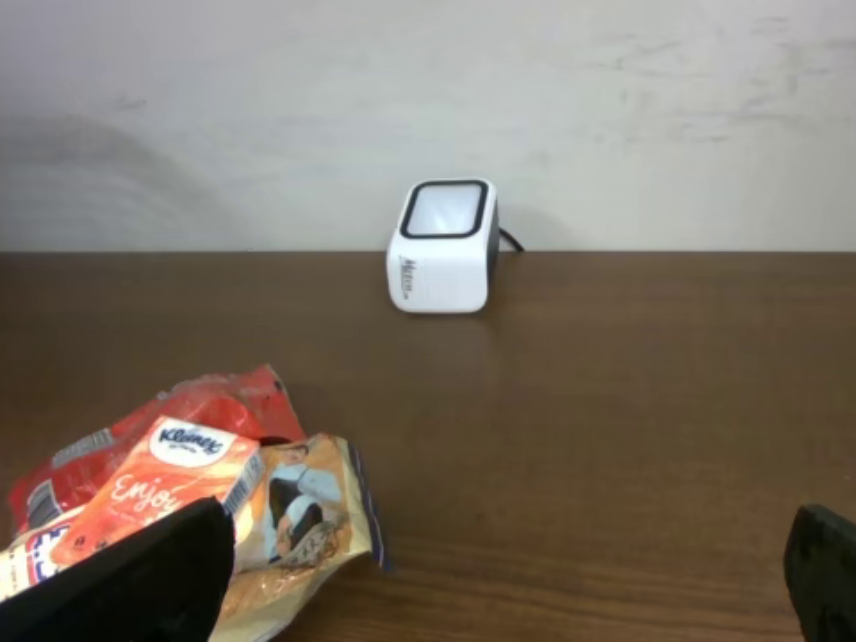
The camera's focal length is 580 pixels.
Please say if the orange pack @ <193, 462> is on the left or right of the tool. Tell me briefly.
Relative to my fingers, the orange pack @ <193, 462> is on my left.
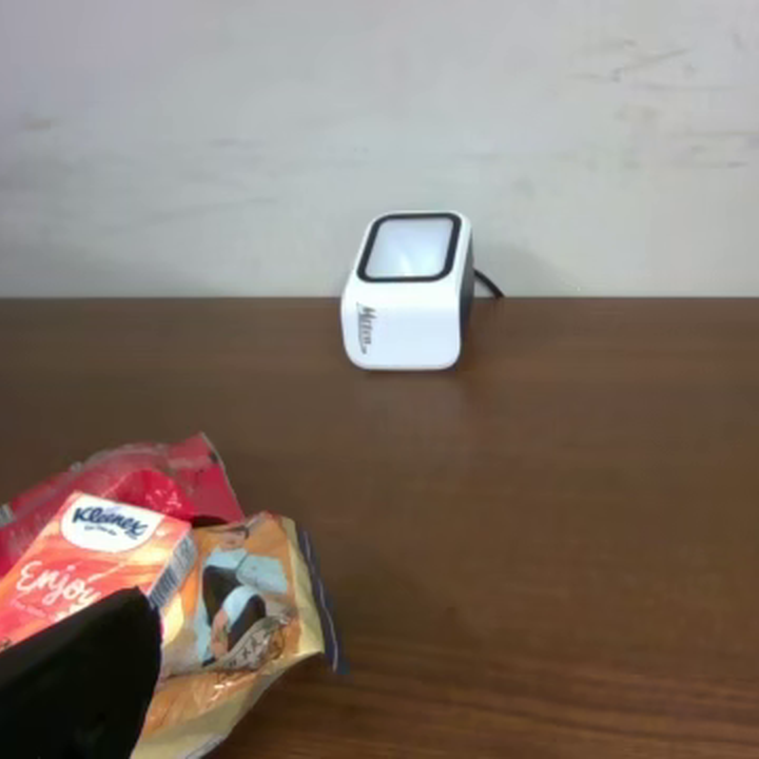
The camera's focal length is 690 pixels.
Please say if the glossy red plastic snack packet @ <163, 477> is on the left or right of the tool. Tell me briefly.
Relative to my fingers, the glossy red plastic snack packet @ <163, 477> is on my left.
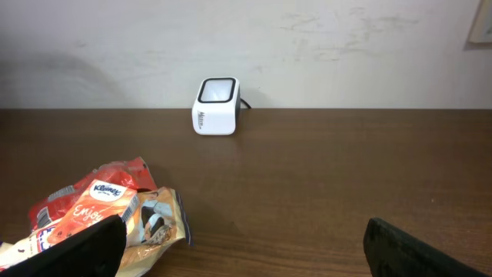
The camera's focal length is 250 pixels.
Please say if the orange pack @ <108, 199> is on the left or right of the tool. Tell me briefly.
Relative to my fingers, the orange pack @ <108, 199> is on my left.
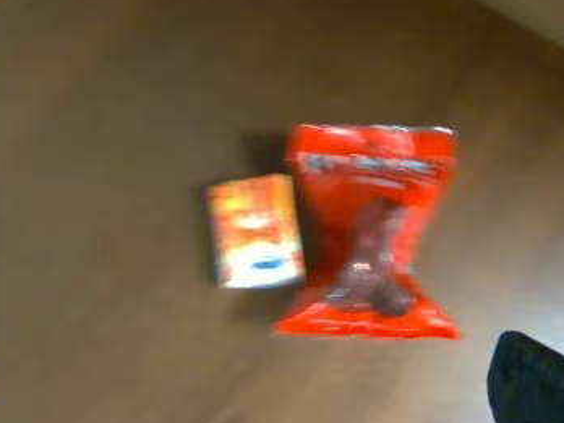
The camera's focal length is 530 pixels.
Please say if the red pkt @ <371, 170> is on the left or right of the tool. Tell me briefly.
Relative to my fingers, the red pkt @ <371, 170> is on my right.
